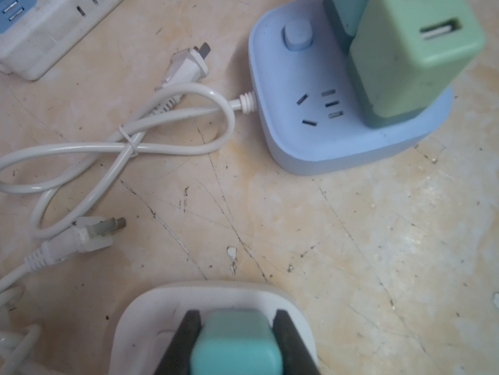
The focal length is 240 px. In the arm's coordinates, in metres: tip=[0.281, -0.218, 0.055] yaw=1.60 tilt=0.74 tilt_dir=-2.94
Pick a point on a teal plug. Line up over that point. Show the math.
Teal plug: at (235, 351)
Going straight down, the gripper lands at: (235, 324)
Error right in the image ≈ 0.005 m
Error up in the image ≈ 0.001 m
Image right, in the arm's axes = (cos(yaw), sin(yaw)) = (cos(1.60), sin(1.60)) = (-0.029, 1.000)
Image up, in the arm's axes = (-sin(yaw), cos(yaw)) = (-1.000, -0.029)
Move = error right * image right + error up * image up = 0.005 * (-0.029, 1.000) + 0.001 * (-1.000, -0.029) = (-0.001, 0.005) m
Goal = tip + move = (0.281, -0.218) + (-0.001, 0.005) = (0.280, -0.213) m
Distance to move = sqrt((-0.001)^2 + 0.005^2) = 0.005 m
Lined up before moving (within 0.02 m)? 0.005 < 0.02, so yes
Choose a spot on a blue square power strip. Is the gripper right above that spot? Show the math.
Blue square power strip: at (297, 129)
Going straight down, the gripper lands at: (235, 324)
Error right in the image ≈ 0.031 m
Error up in the image ≈ 0.085 m
Image right, in the arm's axes = (cos(yaw), sin(yaw)) = (cos(1.60), sin(1.60)) = (-0.029, 1.000)
Image up, in the arm's axes = (-sin(yaw), cos(yaw)) = (-1.000, -0.029)
Move = error right * image right + error up * image up = 0.031 * (-0.029, 1.000) + 0.085 * (-1.000, -0.029) = (-0.086, 0.029) m
Goal = tip + move = (0.281, -0.218) + (-0.086, 0.029) = (0.195, -0.189) m
Distance to move = sqrt((-0.086)^2 + 0.029^2) = 0.091 m
Lined up (within 0.02 m)? 0.091 >= 0.02, so no
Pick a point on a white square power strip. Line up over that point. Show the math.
White square power strip: at (148, 310)
Going straight down, the gripper lands at: (235, 324)
Error right in the image ≈ -0.046 m
Error up in the image ≈ 0.000 m
Image right, in the arm's axes = (cos(yaw), sin(yaw)) = (cos(1.60), sin(1.60)) = (-0.029, 1.000)
Image up, in the arm's axes = (-sin(yaw), cos(yaw)) = (-1.000, -0.029)
Move = error right * image right + error up * image up = -0.046 * (-0.029, 1.000) + 0.000 * (-1.000, -0.029) = (0.001, -0.046) m
Goal = tip + move = (0.281, -0.218) + (0.001, -0.046) = (0.282, -0.264) m
Distance to move = sqrt(0.001^2 + (-0.046)^2) = 0.046 m
Lined up before moving (within 0.02 m)? 0.046 >= 0.02, so no
